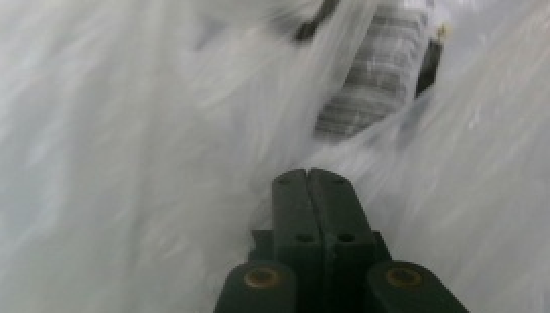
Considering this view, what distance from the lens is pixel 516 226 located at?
9.7 cm

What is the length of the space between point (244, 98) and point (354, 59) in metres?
0.03

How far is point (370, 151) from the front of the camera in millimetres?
99

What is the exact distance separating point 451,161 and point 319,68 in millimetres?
36

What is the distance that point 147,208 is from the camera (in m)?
0.11

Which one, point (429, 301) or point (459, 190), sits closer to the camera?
point (429, 301)

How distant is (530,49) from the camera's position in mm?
115

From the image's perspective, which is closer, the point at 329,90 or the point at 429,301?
the point at 429,301

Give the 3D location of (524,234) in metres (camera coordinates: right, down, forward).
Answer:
(0.055, 0.017, 0.097)

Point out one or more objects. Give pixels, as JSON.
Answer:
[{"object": "film", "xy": [143, 139]}]

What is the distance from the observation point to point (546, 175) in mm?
116

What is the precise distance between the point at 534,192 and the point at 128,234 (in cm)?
9.9

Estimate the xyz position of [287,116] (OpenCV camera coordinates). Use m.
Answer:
(0.003, -0.009, 0.102)

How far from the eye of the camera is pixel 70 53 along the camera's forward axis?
112 millimetres

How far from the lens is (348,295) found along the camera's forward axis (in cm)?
7.5

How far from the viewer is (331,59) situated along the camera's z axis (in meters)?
0.10
